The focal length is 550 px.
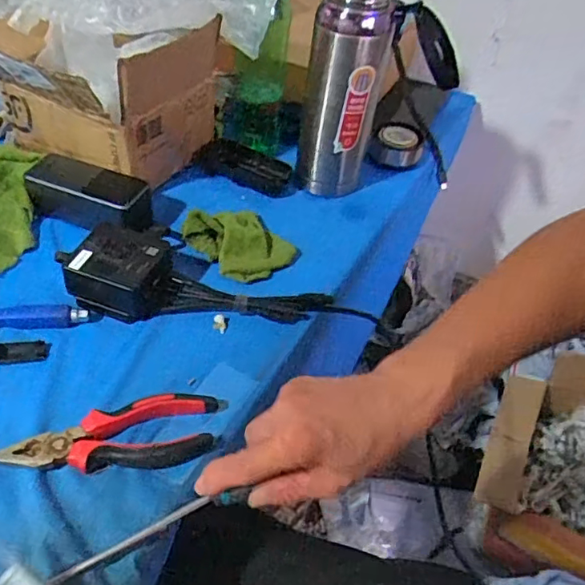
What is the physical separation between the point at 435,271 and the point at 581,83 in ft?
1.177

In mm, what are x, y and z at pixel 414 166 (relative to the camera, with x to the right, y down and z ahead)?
(151, -157, 717)

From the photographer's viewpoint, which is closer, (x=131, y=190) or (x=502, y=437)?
(x=131, y=190)

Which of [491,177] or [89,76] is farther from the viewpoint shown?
[491,177]

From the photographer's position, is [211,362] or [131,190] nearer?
[211,362]

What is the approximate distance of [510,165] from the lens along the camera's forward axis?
961mm

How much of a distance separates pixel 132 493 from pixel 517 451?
2.520ft

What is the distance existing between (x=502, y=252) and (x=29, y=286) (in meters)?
0.843

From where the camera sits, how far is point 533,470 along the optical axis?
96.5cm

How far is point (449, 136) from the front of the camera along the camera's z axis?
3.084 feet

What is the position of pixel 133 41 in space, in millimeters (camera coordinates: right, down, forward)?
(-162, -254, 562)

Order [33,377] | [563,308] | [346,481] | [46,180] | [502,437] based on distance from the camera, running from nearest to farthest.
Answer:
[346,481]
[563,308]
[33,377]
[46,180]
[502,437]

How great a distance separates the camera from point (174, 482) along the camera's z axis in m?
0.391

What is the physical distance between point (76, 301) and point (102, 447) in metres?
0.157

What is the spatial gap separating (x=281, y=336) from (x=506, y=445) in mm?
624

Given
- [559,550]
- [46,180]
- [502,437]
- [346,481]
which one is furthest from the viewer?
[502,437]

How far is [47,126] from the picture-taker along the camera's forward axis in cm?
60.3

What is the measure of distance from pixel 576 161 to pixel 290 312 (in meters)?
0.588

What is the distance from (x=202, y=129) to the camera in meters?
0.657

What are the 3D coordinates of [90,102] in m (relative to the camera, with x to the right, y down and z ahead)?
(-0.192, -0.179, 0.516)

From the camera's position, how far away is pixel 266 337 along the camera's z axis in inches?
19.90

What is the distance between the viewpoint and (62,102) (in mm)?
551

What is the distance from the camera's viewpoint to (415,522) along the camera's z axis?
39.64 inches
